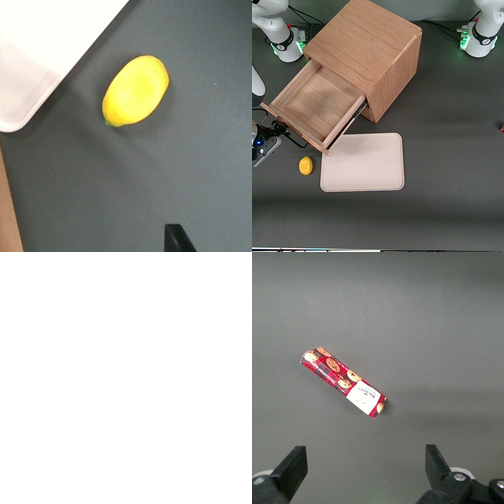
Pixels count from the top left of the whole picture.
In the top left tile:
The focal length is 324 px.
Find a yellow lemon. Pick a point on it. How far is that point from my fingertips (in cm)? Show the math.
Where the fingertips would meet: at (66, 230), depth ≈ 15.5 cm
Yellow lemon: at (135, 90), depth ≈ 33.3 cm
Ahead = object depth − fingertip depth = 33.3 − 15.5 = 17.8 cm
Right of the fingertips ≈ 6.0 cm
Down from the fingertips ≈ -8.3 cm
Straight-line distance = √(ahead² + right² + down²) = √(17.8² + 6.0² + (-8.3)²) = 20.5 cm
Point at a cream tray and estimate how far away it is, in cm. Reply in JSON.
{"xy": [41, 2], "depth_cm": 37.9}
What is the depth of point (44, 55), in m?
0.386
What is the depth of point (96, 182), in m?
0.396
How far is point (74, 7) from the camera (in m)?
0.373
